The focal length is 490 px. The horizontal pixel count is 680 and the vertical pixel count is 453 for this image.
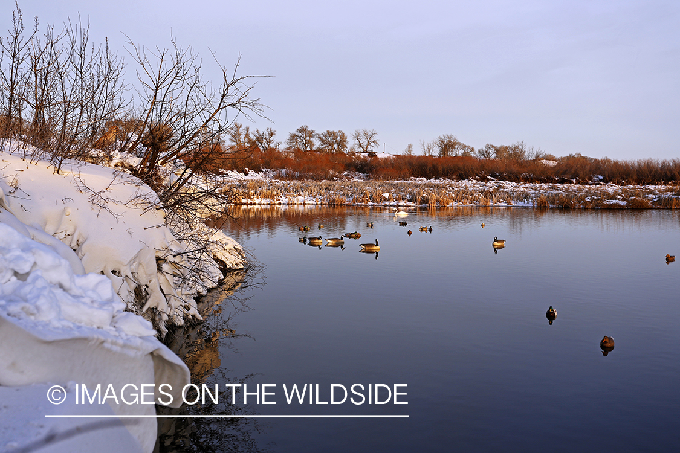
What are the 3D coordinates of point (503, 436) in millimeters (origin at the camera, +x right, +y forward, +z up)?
(1854, 5590, -2378)

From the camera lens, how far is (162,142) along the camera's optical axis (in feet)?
32.3

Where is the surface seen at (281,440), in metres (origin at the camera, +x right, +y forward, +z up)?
(-0.65, 5.52, -2.39)

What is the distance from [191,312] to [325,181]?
39.7 m

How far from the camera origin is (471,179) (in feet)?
194

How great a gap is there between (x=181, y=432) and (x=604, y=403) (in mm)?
5248

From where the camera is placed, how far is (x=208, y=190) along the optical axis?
8750 millimetres

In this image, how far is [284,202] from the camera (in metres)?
39.6

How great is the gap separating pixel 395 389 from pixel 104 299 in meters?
3.93

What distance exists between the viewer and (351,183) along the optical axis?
4672 centimetres

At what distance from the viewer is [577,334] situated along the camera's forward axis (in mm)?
8906

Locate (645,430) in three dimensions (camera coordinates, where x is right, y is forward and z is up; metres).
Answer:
(3.53, 5.71, -2.37)

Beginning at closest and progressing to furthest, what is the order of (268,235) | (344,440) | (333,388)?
(344,440)
(333,388)
(268,235)

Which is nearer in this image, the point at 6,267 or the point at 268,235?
the point at 6,267

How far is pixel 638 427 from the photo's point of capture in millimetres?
5781

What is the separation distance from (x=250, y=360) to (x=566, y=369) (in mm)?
4772

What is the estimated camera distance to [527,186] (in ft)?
163

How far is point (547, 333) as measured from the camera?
897cm

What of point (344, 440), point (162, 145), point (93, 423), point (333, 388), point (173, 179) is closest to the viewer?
point (93, 423)

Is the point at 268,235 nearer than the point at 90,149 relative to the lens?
No

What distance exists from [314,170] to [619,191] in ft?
108

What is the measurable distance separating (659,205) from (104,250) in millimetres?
41190

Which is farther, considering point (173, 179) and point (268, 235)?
point (268, 235)
